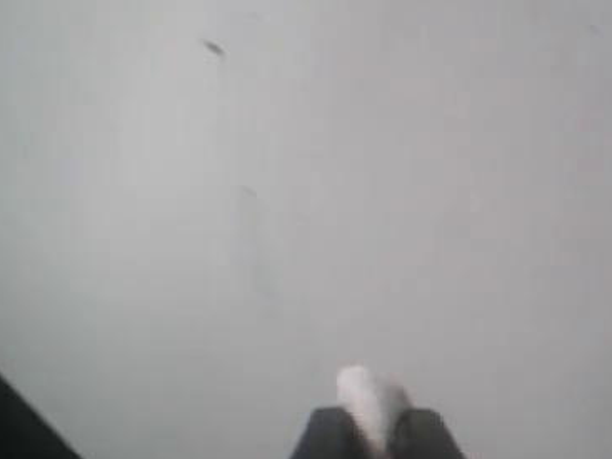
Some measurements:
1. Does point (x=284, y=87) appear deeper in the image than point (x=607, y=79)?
yes
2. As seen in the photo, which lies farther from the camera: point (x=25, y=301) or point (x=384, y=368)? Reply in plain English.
Between point (x=25, y=301) and point (x=384, y=368), the one lying at greater depth is point (x=25, y=301).
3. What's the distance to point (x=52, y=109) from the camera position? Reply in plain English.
Looking through the camera, point (x=52, y=109) is about 222mm away.
